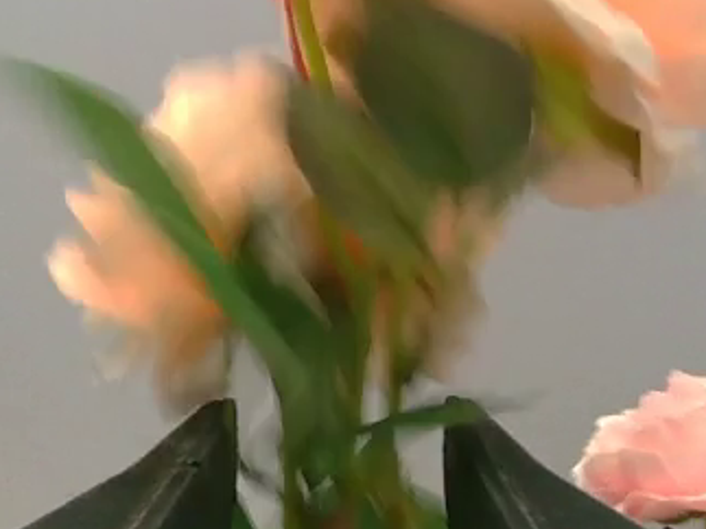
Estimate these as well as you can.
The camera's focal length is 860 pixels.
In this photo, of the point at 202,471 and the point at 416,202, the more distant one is the point at 416,202.
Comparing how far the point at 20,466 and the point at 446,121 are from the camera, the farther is the point at 20,466.
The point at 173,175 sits 13 centimetres from the camera.
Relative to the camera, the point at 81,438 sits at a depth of 62 centimetres.
